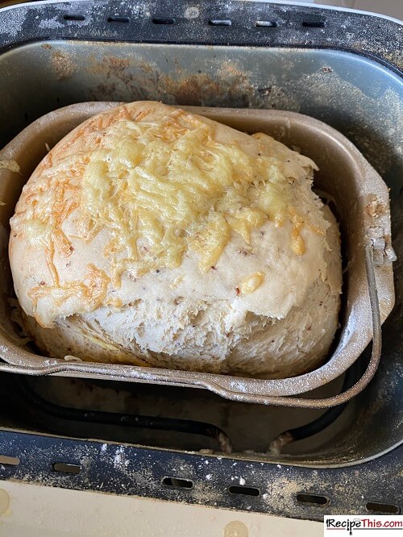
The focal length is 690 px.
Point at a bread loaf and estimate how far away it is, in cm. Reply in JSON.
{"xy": [176, 247], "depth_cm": 37.5}
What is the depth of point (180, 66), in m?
0.450
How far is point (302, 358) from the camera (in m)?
0.405
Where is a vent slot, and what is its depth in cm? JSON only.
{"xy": [313, 499], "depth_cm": 35.4}
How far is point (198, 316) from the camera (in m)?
0.383
